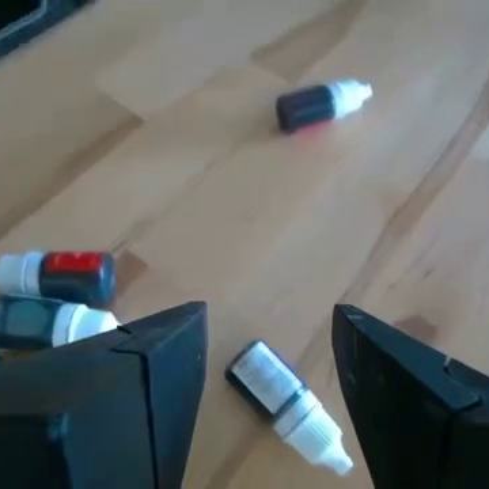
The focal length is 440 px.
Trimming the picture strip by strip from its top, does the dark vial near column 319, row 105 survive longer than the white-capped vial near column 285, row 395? no
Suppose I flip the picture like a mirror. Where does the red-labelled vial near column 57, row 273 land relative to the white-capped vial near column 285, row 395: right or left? right
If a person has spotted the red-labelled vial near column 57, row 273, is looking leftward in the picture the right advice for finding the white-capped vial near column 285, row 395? no
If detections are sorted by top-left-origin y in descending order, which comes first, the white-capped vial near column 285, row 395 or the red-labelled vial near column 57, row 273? the white-capped vial
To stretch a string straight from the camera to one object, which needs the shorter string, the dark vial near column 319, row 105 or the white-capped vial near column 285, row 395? the white-capped vial
